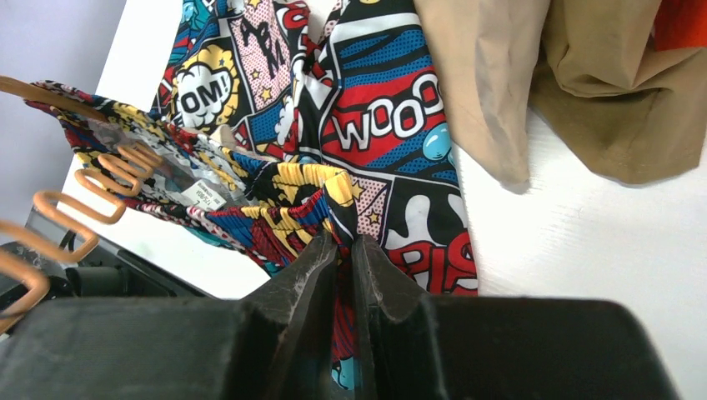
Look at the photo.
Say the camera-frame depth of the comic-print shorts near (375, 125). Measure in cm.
33.4 centimetres.
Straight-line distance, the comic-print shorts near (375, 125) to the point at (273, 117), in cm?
12.9 centimetres.
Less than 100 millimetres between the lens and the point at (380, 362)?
Yes.
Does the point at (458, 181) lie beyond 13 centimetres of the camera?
Yes.
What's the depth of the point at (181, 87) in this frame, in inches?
18.2 inches.
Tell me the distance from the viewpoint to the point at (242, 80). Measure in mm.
437 millimetres.
